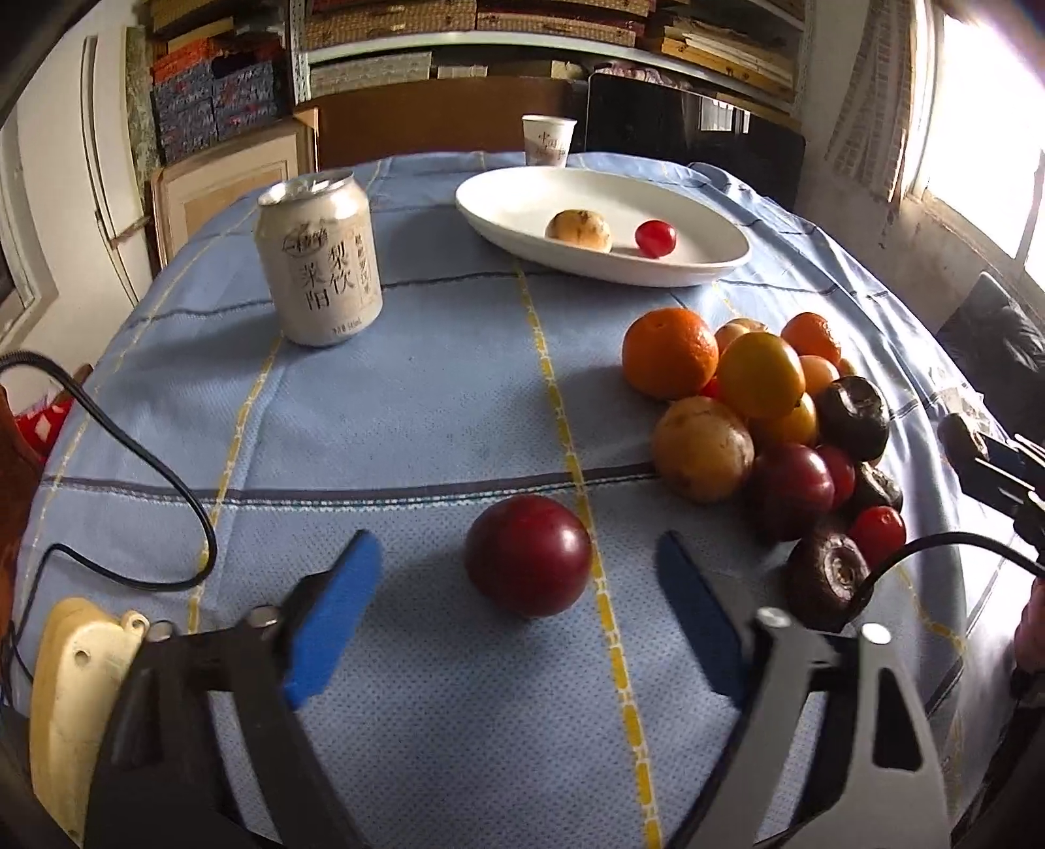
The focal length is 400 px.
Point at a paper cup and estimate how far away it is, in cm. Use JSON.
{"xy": [549, 139], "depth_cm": 42.1}
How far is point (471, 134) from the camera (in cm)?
101.8
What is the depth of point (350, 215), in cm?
16.6
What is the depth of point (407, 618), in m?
0.120
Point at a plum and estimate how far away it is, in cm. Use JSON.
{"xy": [528, 556], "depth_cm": 10.7}
